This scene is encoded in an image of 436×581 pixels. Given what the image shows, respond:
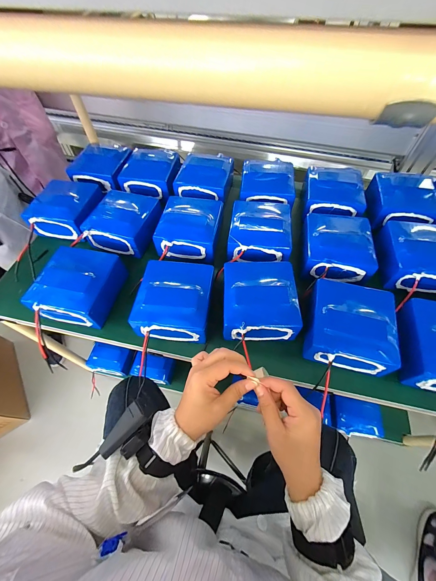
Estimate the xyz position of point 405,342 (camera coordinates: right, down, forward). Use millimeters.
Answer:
(335, 94, 440)

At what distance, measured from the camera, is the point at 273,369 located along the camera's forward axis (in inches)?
18.95

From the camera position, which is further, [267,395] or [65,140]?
[65,140]

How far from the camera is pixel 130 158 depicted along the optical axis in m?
0.70

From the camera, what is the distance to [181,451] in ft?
0.97

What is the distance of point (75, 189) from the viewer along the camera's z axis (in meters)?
0.70

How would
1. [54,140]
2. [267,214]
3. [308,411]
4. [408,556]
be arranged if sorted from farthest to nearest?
[54,140]
[408,556]
[267,214]
[308,411]

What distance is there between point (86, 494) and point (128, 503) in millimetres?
51

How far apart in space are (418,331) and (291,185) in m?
0.43

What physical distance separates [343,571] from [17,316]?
70.5cm

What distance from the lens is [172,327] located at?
43.7 centimetres

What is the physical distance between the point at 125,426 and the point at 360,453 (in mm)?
1068

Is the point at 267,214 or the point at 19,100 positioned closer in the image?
the point at 267,214

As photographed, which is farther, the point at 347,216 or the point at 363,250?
the point at 347,216

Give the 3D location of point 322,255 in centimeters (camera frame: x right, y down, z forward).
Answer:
(21.6, -7.3, 51.1)

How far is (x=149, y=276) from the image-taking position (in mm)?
491

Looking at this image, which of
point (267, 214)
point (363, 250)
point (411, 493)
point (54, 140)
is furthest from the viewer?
point (54, 140)

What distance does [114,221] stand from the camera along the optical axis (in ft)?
1.96

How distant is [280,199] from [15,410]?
3.904 feet

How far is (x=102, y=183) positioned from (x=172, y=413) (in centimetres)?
64.6

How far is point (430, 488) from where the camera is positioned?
0.86m

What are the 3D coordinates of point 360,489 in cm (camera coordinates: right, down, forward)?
(53.1, 74.3, 91.9)

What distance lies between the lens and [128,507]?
0.28 m
